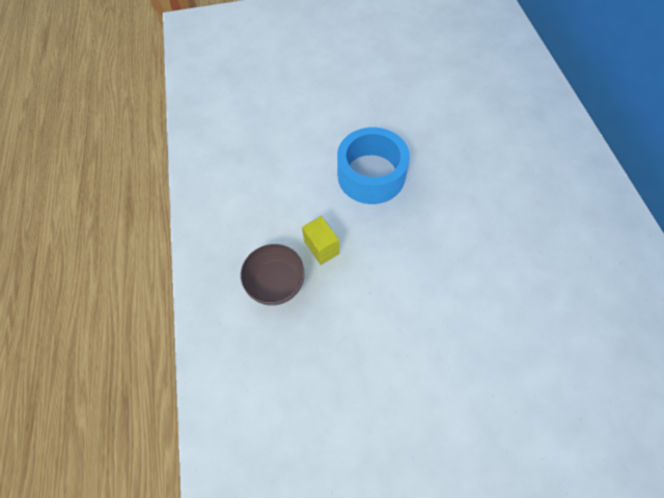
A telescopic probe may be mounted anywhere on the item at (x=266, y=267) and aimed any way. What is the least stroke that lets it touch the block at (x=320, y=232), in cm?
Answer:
2.2cm
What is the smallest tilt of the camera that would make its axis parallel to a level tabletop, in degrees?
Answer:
64 deg
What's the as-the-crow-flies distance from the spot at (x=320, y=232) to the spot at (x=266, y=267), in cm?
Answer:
8.9cm
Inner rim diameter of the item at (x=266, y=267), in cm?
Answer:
7.9cm
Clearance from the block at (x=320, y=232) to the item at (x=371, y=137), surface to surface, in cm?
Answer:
6.7cm
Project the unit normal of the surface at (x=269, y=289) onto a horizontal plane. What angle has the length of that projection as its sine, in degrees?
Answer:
0 deg
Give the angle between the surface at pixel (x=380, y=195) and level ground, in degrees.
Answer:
90 deg
